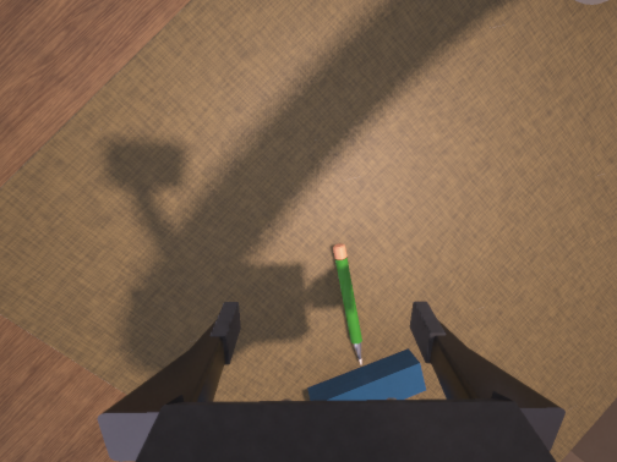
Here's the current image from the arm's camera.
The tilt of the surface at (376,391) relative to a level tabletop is 0°.
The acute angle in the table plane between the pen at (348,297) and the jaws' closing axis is 78°.
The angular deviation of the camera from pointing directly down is 15°.
